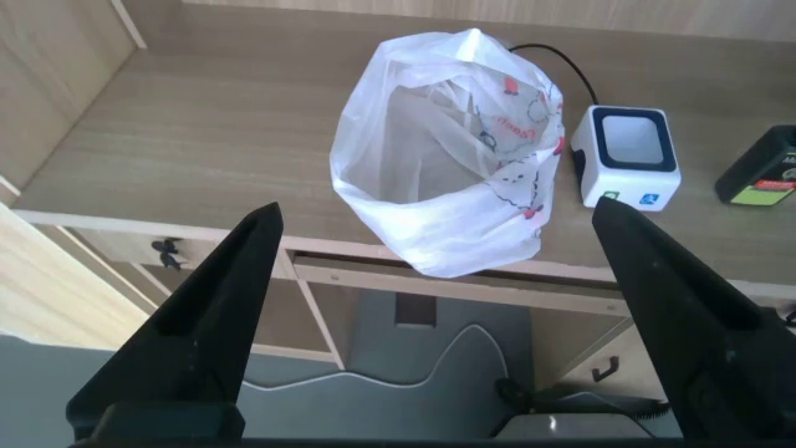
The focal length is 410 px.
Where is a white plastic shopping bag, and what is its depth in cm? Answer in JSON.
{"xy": [449, 148], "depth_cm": 53.4}
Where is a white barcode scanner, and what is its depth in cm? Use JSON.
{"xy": [628, 154], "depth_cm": 46.9}
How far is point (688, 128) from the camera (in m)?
0.578
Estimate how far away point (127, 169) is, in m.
0.518
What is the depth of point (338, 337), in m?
0.947
